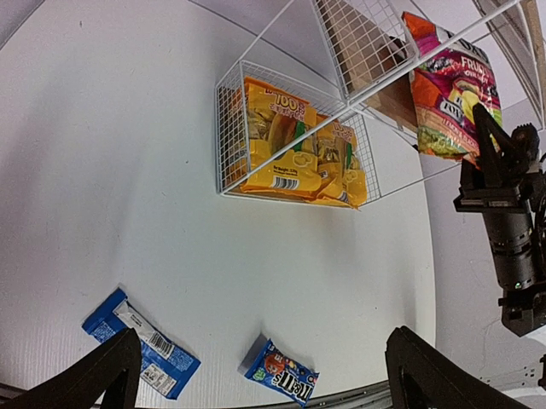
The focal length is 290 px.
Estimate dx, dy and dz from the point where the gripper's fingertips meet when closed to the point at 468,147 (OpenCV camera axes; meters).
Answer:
(0.183, -0.099, 0.120)

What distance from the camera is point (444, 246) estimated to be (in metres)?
0.778

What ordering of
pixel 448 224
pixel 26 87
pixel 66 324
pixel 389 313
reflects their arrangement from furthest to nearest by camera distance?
1. pixel 448 224
2. pixel 389 313
3. pixel 26 87
4. pixel 66 324

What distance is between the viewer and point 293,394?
1.165 ft

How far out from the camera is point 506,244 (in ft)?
0.737

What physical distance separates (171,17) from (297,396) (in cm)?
68.4

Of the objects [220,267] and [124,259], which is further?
[220,267]

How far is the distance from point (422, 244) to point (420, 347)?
0.790m

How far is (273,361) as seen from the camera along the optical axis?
35.9 centimetres

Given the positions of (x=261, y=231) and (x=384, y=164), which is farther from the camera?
(x=384, y=164)

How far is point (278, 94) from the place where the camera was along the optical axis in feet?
1.378

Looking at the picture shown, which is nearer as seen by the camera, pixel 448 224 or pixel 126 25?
pixel 126 25

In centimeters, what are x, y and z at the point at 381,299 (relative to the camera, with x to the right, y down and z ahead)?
(25.1, 21.4, 56.6)

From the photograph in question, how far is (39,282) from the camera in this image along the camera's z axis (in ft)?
0.799

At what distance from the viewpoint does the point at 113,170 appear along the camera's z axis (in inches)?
13.11

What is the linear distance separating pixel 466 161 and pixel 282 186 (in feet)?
0.785

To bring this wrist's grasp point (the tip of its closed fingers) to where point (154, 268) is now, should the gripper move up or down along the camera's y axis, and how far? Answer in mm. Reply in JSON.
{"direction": "down", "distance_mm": 31}

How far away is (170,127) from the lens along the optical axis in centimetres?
39.9

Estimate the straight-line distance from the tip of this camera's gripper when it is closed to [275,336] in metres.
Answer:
0.338

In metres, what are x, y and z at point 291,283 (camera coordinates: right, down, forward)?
(0.042, 0.131, 0.442)

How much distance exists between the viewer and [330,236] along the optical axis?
524mm

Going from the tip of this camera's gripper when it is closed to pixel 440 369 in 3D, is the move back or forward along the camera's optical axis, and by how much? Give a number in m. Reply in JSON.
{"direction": "back", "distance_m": 0.032}

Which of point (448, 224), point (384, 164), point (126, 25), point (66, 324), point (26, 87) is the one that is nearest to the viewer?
point (66, 324)

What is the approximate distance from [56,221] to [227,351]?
0.881 feet

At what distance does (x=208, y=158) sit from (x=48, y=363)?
34.8 centimetres

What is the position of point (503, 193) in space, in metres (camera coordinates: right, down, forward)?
(0.217, -0.005, 0.202)

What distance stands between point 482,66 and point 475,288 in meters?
0.708
